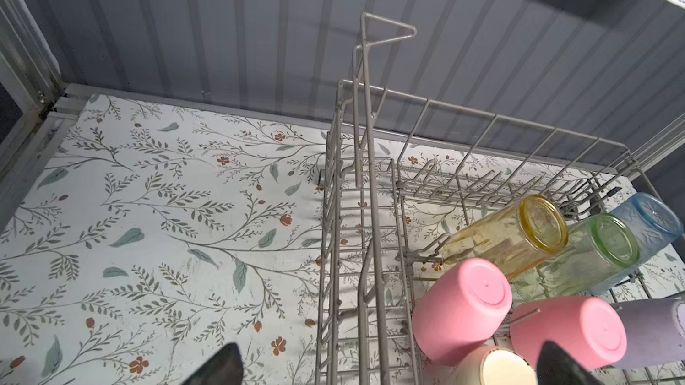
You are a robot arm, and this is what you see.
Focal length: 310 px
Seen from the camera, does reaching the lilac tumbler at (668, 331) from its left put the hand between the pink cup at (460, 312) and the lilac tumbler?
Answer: yes
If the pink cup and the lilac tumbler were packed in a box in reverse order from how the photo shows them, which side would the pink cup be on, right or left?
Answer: right
